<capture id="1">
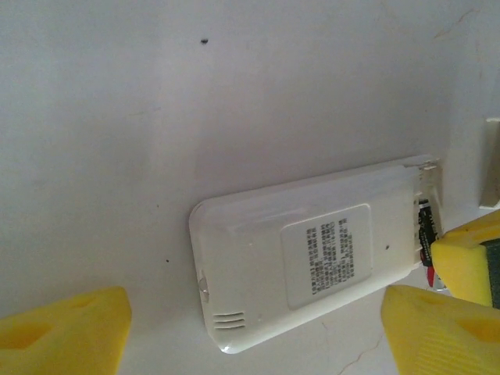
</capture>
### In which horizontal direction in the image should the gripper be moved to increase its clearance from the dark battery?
left

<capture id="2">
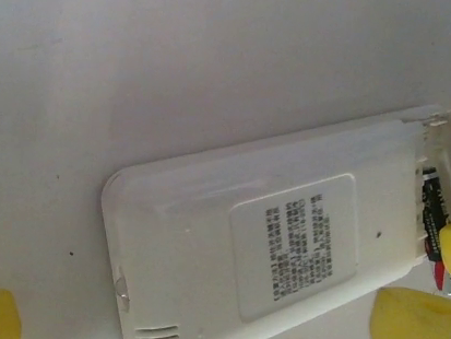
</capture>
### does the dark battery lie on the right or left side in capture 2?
right

